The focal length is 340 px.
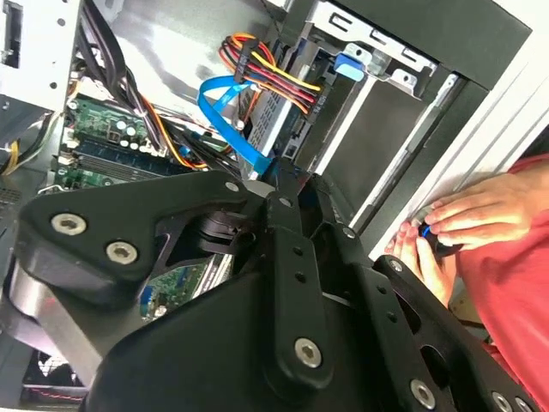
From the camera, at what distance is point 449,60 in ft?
0.62

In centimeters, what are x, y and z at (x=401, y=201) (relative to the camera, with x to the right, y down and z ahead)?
(8.9, -0.2, 23.7)

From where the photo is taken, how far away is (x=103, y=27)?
0.19 metres

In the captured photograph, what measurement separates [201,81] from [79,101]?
0.11 m

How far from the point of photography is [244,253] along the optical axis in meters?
0.11

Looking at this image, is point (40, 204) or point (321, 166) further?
point (321, 166)

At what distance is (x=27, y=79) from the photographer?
16.5 cm

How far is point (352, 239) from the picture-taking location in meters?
0.12

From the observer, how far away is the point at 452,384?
0.09 meters

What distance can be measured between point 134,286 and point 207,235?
0.04 m

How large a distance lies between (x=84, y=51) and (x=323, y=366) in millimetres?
238

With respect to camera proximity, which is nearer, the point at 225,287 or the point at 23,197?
the point at 225,287

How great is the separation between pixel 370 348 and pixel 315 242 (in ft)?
0.18

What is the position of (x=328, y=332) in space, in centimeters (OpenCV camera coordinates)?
(1.1, 2.6, 7.0)

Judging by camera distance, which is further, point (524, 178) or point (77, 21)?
point (524, 178)

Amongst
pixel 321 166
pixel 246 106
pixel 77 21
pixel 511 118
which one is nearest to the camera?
pixel 77 21

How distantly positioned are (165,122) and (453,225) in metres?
0.38

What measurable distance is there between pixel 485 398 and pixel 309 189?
0.310 ft

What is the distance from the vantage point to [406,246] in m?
0.48

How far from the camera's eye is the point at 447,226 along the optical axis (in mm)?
448

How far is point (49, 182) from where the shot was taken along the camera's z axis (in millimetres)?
344

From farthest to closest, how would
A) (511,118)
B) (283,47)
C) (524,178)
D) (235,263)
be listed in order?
(524,178) > (511,118) > (283,47) > (235,263)

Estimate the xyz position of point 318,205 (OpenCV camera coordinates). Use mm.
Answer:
(18, 0, 136)
